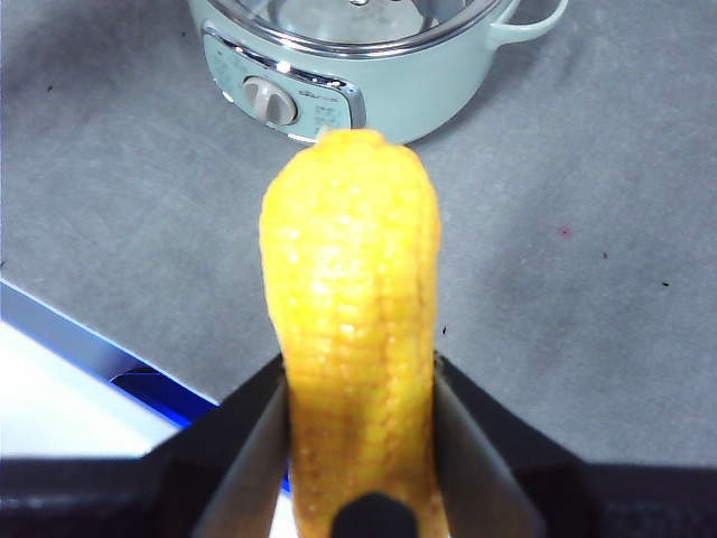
Question: Estimate depth: the yellow corn at pixel (353, 291).
[A] 14.7 cm
[B] 22.1 cm
[C] 9.8 cm
[D] 6.5 cm
Answer: [C] 9.8 cm

Question: What depth does the camera see the pot at pixel (426, 90) at?
[A] 61.4 cm
[B] 35.0 cm
Answer: [B] 35.0 cm

Question: How far into the scene is the blue-edged white strip at pixel (98, 383), counting from the camera?
[A] 22.9 cm
[B] 37.5 cm
[C] 14.0 cm
Answer: [B] 37.5 cm

Question: Is the distance from the camera to point (431, 290) smaller than the distance from the camera to point (654, 330)?
[A] Yes
[B] No
Answer: [A] Yes

Question: Say the depth of point (66, 192).
[A] 40.8 cm
[B] 23.2 cm
[C] 13.2 cm
[D] 7.5 cm
Answer: [A] 40.8 cm

Question: Say the depth of point (427, 373).
[A] 5.7 cm
[B] 10.9 cm
Answer: [B] 10.9 cm

Question: How far from the blue-edged white strip at pixel (98, 383) is the pot at pixel (426, 90)?
[A] 17.2 cm
[B] 31.9 cm
[C] 59.1 cm
Answer: [B] 31.9 cm

Question: What's the distance from my viewpoint to point (643, 435)?
[A] 61.9 cm
[B] 38.3 cm
Answer: [B] 38.3 cm

